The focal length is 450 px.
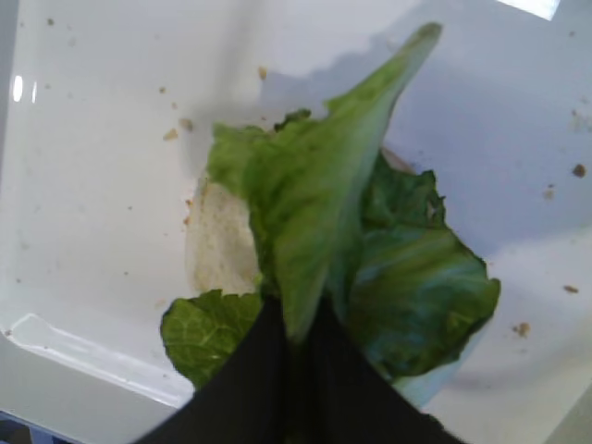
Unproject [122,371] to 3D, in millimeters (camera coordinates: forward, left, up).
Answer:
(198, 77, -71)

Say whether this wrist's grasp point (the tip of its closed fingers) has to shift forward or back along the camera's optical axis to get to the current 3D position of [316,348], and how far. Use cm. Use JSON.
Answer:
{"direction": "back", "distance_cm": 2.6}

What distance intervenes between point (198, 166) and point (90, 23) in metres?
0.056

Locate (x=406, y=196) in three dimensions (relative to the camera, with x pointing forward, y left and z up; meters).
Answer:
(0.133, -0.032, 0.003)

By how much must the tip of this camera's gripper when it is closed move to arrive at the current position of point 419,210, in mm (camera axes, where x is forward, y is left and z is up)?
(15, -36, 32)

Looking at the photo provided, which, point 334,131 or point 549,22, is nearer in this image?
point 334,131

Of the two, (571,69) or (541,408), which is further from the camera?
(541,408)

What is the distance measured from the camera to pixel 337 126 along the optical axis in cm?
10.6

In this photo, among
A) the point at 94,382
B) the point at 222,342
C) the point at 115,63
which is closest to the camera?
the point at 222,342

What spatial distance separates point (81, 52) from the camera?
0.489ft

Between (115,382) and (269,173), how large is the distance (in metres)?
0.147

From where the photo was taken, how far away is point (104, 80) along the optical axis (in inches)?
5.95

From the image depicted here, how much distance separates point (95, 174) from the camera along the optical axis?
0.164 m

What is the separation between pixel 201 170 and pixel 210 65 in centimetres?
3.6

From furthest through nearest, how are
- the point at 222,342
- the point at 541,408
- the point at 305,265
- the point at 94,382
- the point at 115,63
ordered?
the point at 94,382 → the point at 541,408 → the point at 115,63 → the point at 222,342 → the point at 305,265

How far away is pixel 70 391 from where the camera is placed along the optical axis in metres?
0.195

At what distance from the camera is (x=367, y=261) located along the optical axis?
12.5 centimetres

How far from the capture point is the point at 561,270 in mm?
154

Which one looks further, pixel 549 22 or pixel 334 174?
pixel 549 22

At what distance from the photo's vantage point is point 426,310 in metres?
0.127

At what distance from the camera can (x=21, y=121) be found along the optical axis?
16.0 centimetres

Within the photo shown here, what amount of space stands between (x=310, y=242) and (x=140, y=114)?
0.088m

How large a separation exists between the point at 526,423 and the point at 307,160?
0.493 ft

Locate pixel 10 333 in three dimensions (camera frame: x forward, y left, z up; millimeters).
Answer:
(199, 126, -55)

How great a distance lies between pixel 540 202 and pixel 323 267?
0.287ft

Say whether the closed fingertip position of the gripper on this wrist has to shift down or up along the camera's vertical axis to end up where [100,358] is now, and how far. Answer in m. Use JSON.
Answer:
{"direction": "down", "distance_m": 0.032}

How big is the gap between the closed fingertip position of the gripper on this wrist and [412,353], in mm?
33
